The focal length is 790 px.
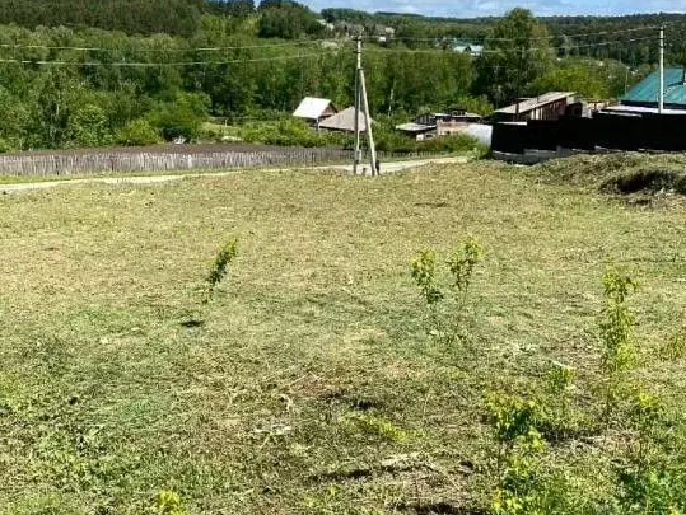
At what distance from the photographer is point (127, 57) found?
7287 cm

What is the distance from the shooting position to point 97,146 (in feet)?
154

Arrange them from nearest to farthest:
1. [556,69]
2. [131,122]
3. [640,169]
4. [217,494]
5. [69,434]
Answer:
1. [217,494]
2. [69,434]
3. [640,169]
4. [131,122]
5. [556,69]

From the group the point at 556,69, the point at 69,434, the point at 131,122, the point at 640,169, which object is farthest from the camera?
the point at 556,69

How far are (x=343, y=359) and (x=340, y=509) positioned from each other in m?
2.23

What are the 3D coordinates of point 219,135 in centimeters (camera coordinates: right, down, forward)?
(-981, -973, 6206)

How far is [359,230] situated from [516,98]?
195ft

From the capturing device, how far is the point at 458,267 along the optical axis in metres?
7.80

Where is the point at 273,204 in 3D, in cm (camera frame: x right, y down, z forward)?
(-165, -127, 1852)

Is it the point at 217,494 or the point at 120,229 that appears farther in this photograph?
the point at 120,229

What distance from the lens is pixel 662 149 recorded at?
22098 mm

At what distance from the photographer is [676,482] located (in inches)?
164

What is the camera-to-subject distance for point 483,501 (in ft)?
14.6

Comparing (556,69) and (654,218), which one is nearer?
(654,218)

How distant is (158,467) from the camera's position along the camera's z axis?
202 inches

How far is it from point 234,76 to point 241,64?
1.53 meters

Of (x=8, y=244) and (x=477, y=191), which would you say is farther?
(x=477, y=191)

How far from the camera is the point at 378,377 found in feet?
20.4

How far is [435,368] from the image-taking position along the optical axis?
20.9 feet

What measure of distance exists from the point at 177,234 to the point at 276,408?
8746 millimetres

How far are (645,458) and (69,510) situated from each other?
3.41 m

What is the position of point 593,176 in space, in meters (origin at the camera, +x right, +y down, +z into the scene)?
(6.05, -1.97, 18.92)

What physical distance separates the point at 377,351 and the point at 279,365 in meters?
0.86
